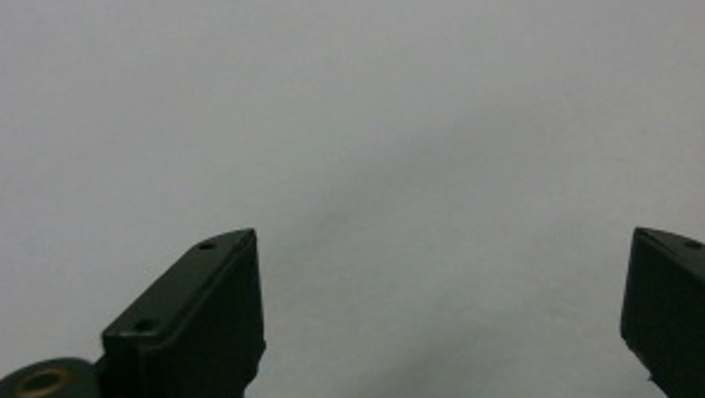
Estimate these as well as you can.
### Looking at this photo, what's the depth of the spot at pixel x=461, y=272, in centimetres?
14.5 cm

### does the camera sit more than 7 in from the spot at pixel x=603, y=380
No

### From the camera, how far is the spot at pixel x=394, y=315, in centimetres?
14.2 cm

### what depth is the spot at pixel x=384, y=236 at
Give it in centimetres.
15.6 cm

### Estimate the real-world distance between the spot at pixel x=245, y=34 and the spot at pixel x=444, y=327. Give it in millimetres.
141 mm

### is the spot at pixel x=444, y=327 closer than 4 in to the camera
No

